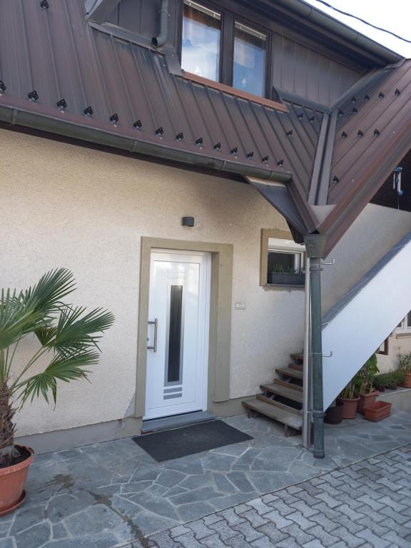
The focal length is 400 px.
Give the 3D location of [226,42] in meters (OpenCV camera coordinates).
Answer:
(0.34, -3.70, 6.45)

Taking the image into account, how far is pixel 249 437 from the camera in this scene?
18.3 feet

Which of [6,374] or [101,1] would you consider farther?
[101,1]

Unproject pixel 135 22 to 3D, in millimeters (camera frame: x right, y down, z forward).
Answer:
(-963, -3481, 5594)

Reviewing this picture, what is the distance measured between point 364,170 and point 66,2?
427 centimetres

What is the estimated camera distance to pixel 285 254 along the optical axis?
7387mm

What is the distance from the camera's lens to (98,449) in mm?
5008

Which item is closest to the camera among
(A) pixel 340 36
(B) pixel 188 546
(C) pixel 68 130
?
(B) pixel 188 546

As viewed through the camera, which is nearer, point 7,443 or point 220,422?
point 7,443

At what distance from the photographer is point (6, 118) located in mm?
3602

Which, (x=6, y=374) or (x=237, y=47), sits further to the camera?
(x=237, y=47)

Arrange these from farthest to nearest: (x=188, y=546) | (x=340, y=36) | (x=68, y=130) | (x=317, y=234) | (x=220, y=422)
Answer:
(x=340, y=36) → (x=220, y=422) → (x=317, y=234) → (x=68, y=130) → (x=188, y=546)

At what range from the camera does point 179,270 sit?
20.3ft

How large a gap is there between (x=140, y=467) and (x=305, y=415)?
2.18 metres

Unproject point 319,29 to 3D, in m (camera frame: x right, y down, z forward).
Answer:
(2.01, -4.32, 7.14)

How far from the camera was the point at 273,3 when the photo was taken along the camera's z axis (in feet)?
21.3

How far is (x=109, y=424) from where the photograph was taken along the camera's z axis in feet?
17.3

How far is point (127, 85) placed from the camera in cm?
479

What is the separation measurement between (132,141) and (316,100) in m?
4.68

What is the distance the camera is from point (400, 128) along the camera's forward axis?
566 centimetres

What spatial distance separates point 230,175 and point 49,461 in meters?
4.57

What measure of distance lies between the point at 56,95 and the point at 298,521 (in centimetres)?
466

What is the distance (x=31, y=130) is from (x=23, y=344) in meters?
2.44
